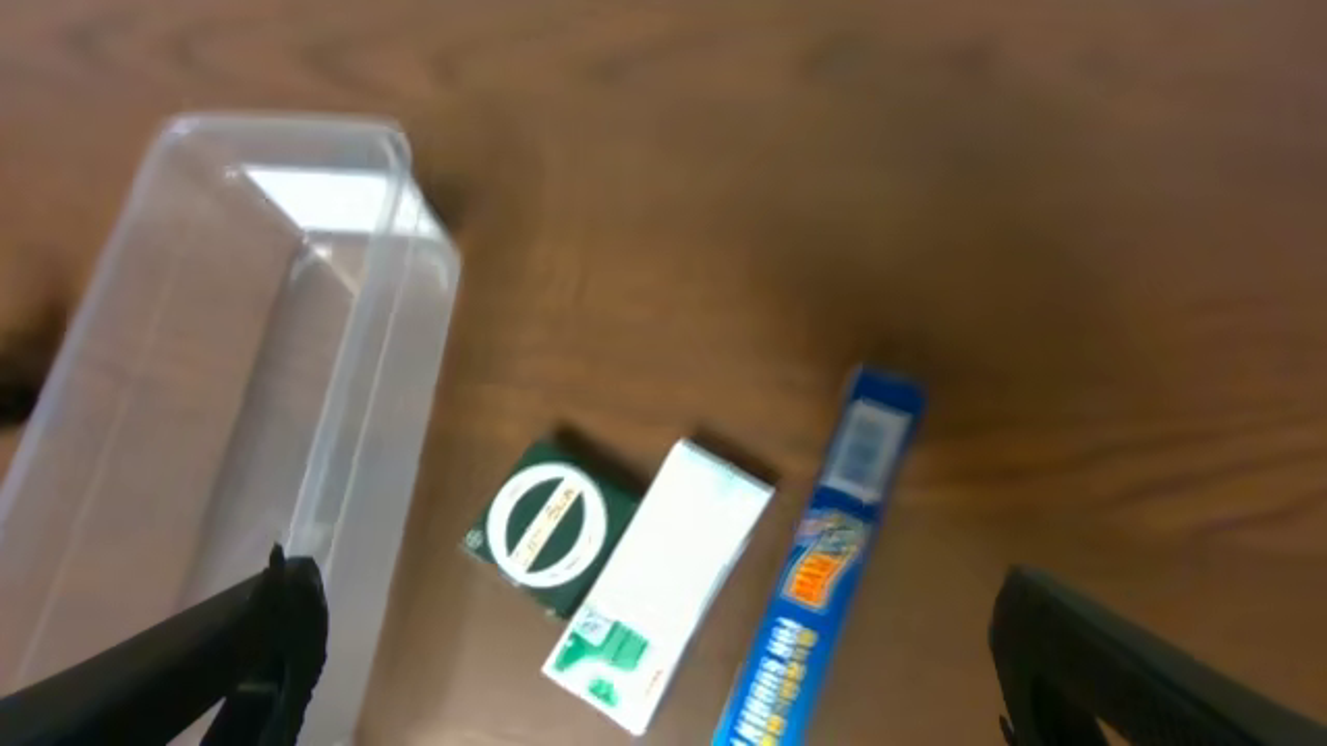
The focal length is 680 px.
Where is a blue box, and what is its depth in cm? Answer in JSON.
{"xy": [772, 703], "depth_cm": 21.1}
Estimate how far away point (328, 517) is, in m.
0.272
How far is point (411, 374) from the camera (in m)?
0.335
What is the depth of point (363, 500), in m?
0.300
